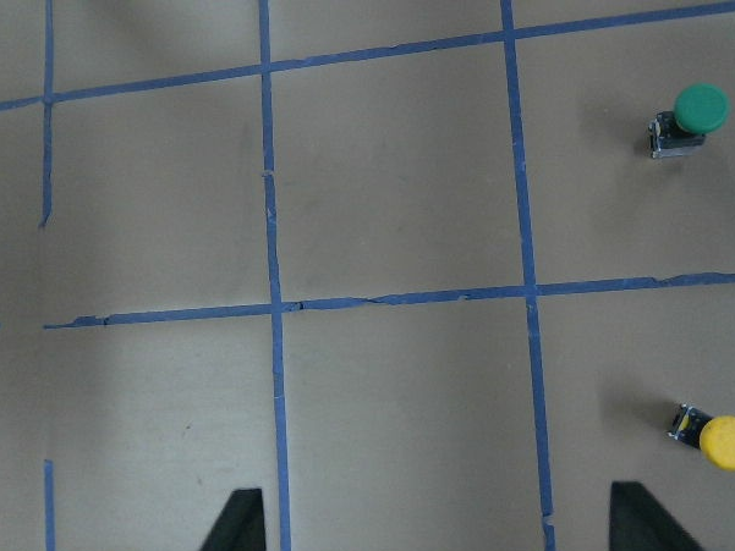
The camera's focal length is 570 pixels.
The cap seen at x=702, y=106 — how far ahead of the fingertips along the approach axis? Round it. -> 11 in.
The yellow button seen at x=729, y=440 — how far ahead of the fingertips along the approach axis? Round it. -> 9 in.
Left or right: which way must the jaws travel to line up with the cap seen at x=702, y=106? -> Right.
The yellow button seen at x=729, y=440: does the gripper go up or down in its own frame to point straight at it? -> Down.
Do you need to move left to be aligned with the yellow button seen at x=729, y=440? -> No.
